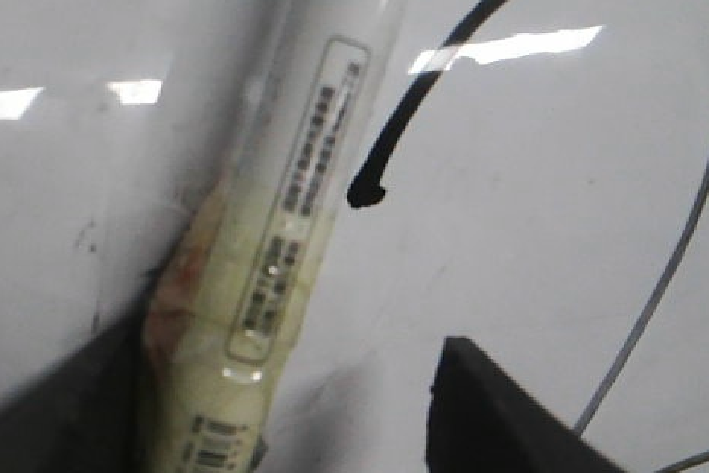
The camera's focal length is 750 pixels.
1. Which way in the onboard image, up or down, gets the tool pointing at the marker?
up
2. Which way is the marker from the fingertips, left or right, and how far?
left by 0.7cm
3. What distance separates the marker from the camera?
8.8cm
